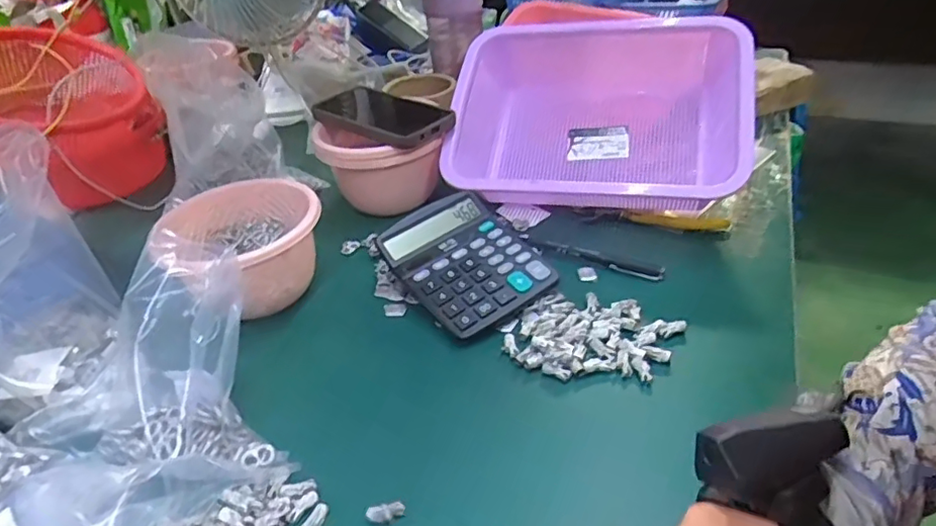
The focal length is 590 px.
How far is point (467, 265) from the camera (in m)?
0.54
